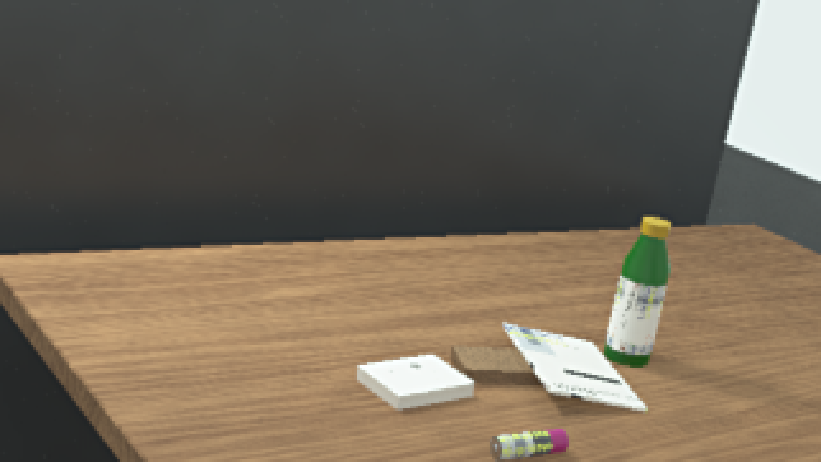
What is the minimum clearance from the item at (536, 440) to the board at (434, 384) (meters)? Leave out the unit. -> 0.099
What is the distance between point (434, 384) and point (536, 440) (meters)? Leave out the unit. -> 0.132
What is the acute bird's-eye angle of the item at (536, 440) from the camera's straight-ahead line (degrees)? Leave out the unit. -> 60
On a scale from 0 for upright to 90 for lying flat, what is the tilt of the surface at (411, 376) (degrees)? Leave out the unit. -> 90
